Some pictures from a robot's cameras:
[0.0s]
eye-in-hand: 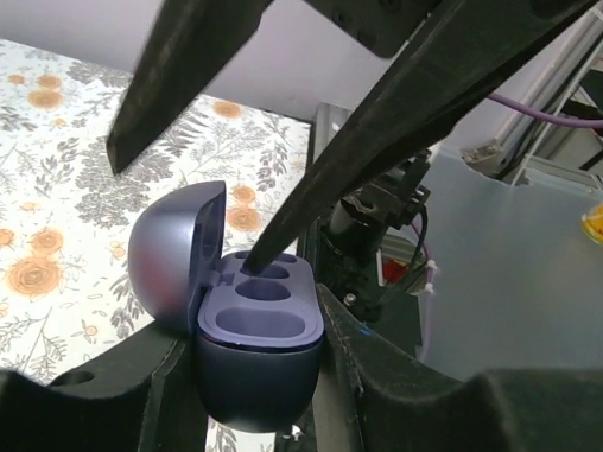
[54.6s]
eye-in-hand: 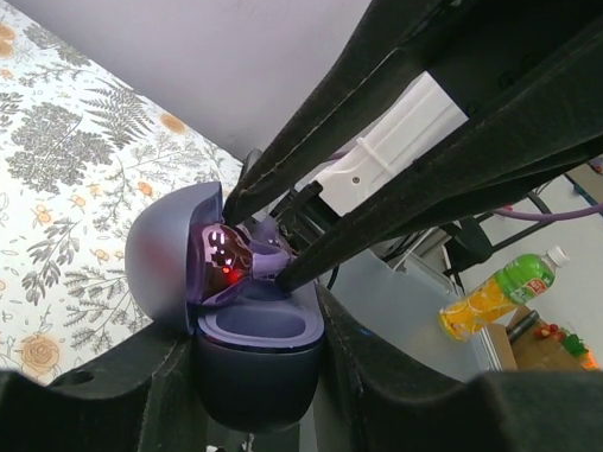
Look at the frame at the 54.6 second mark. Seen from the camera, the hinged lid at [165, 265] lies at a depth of 8.6 cm.
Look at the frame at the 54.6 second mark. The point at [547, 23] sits 11.2 cm from the camera.
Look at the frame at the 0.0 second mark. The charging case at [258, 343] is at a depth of 8.9 cm.
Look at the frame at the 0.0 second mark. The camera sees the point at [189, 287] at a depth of 9.2 cm.
